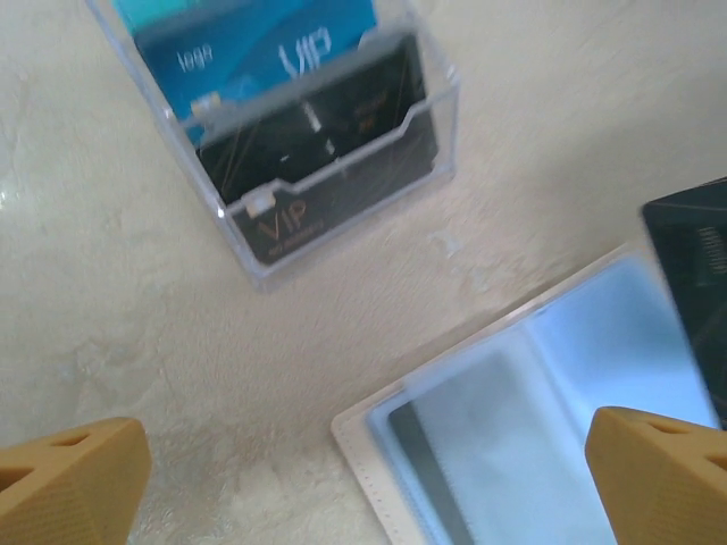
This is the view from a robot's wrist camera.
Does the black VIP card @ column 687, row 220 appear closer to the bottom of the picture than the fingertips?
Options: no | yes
no
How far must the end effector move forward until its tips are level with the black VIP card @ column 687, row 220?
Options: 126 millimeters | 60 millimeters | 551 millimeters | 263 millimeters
60 millimeters
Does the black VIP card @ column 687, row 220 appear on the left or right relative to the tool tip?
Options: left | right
right
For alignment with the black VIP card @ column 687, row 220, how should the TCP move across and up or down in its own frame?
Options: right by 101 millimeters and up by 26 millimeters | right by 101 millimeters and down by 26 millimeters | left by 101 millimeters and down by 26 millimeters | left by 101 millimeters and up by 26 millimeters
right by 101 millimeters and up by 26 millimeters
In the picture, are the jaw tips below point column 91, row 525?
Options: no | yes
no
